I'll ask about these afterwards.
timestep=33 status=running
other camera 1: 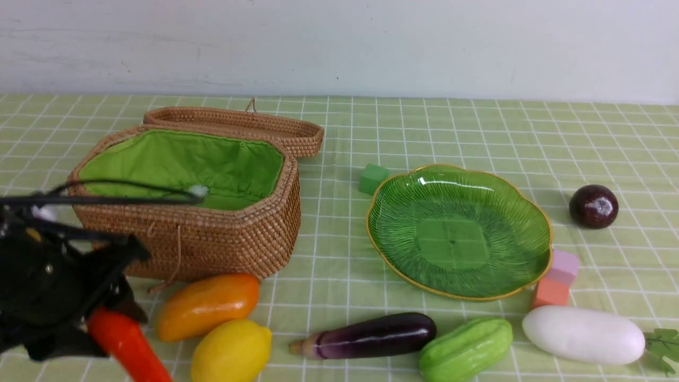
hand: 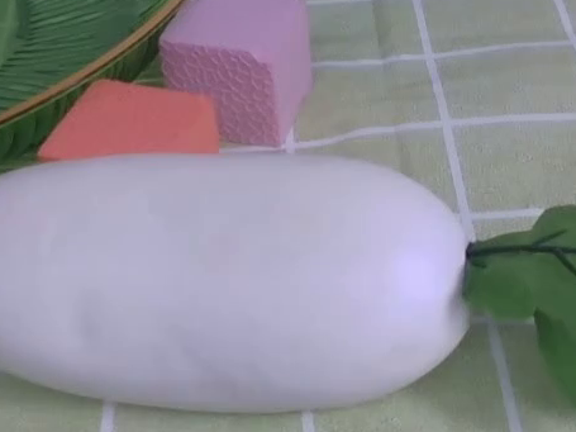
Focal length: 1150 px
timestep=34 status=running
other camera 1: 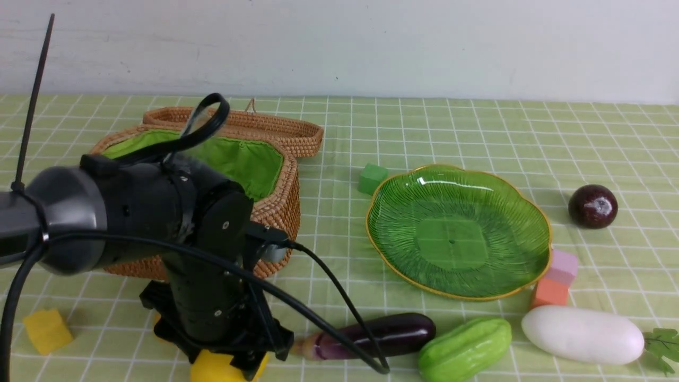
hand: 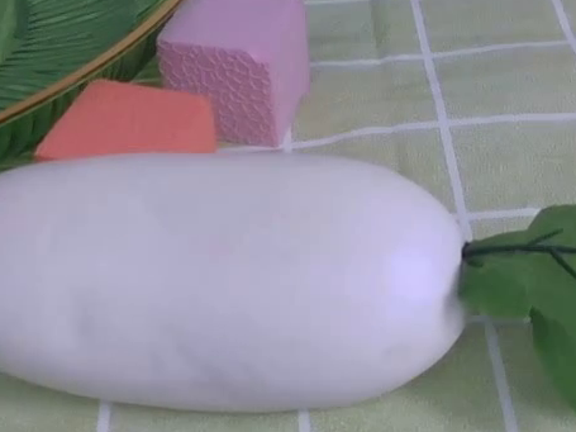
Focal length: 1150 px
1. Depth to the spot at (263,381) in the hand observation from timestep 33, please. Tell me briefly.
Estimated at 25.2 cm.
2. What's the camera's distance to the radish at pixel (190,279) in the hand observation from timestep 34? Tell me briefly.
24.5 cm, roughly.
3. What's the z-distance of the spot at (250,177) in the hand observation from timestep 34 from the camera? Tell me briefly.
25.6 cm, roughly.
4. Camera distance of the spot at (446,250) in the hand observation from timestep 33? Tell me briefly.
Around 24.9 cm.
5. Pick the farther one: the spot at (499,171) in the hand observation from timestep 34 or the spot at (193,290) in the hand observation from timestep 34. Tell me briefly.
The farther one is the spot at (499,171) in the hand observation from timestep 34.
